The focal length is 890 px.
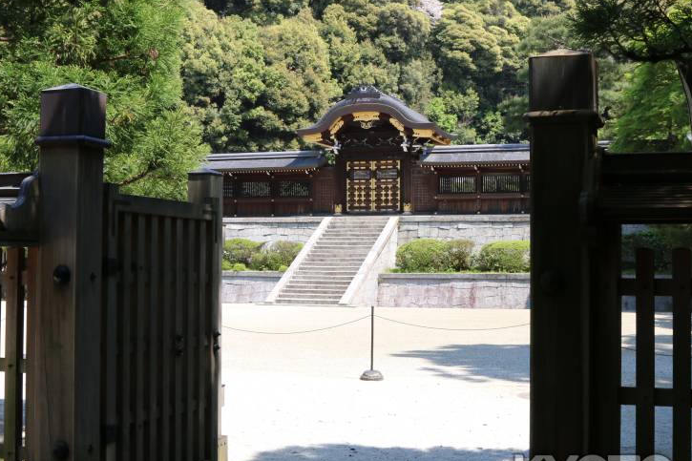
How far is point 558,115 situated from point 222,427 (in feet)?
14.1

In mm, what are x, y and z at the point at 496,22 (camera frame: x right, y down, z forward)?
(9798, -13515, 57529)

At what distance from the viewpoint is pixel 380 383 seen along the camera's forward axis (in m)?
9.44

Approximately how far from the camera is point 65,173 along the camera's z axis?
4.23 m

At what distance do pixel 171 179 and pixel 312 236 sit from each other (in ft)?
70.4

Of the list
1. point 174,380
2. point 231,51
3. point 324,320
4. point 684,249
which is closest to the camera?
point 684,249

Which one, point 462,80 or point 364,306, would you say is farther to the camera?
point 462,80

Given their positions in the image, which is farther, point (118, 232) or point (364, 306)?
point (364, 306)

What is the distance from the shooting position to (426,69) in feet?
179

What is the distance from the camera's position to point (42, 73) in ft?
21.1

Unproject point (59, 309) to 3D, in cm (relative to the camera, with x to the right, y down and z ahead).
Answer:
(-134, 37, 420)

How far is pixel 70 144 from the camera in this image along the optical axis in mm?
4230

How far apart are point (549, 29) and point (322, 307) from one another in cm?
1890

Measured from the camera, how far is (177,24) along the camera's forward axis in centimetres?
757

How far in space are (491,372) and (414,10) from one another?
49382mm

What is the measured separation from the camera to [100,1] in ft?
24.4

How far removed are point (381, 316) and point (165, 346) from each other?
51.1 ft

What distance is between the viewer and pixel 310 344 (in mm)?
13545

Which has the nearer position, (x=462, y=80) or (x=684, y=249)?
(x=684, y=249)

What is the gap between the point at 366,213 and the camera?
107ft

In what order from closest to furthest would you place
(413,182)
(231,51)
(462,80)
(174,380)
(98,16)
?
(174,380)
(98,16)
(413,182)
(231,51)
(462,80)

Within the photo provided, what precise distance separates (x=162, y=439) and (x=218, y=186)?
151 cm

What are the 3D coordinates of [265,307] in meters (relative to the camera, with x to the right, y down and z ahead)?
(-1.98, 1.91, 22.12)
